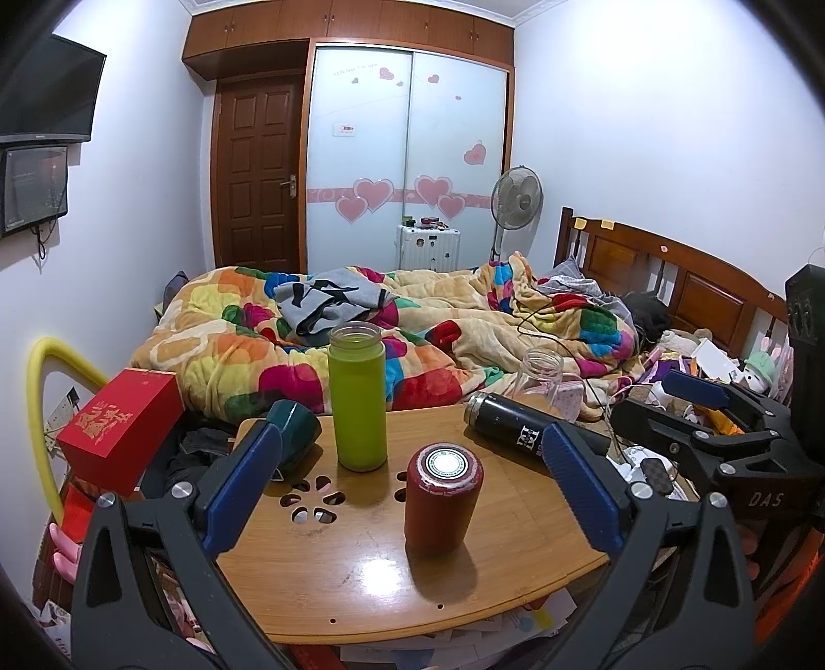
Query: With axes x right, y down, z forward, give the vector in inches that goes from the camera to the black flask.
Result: (5.2, 4.8, 15.8)
